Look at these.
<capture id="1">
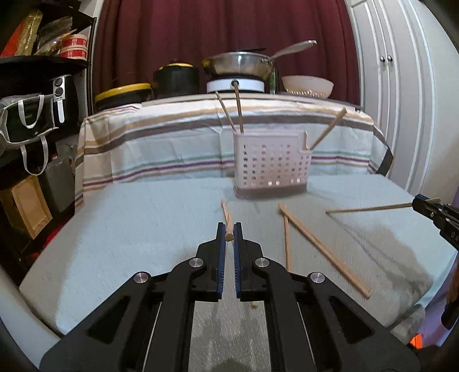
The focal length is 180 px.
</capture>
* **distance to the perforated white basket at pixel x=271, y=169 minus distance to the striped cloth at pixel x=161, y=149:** -0.186m
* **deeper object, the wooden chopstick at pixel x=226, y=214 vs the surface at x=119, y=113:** the surface at x=119, y=113
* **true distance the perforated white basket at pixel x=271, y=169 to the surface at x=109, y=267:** 0.369m
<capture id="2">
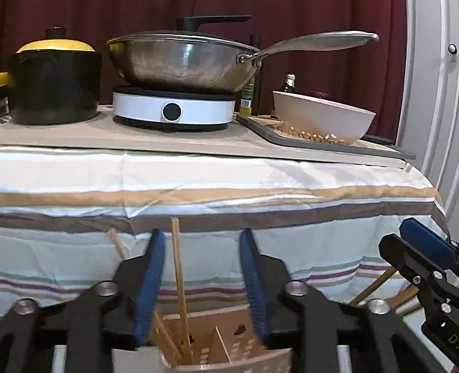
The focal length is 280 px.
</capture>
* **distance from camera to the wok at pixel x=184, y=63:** 0.408m
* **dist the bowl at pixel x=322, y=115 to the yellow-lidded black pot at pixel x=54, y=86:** 0.503m
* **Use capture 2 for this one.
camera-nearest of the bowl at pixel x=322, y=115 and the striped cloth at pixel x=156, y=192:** the striped cloth
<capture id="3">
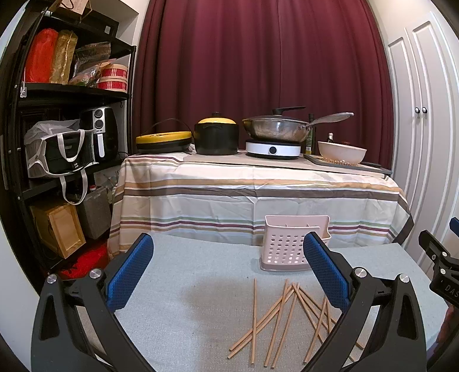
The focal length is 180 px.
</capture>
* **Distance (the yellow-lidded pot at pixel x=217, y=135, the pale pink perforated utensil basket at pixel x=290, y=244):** 0.550m
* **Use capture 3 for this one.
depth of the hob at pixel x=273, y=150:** 0.694m
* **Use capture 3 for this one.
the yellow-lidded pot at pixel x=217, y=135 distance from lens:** 0.775m
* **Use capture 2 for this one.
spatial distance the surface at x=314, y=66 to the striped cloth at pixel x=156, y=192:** 0.791m
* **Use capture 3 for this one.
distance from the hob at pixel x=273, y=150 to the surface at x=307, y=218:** 0.324m
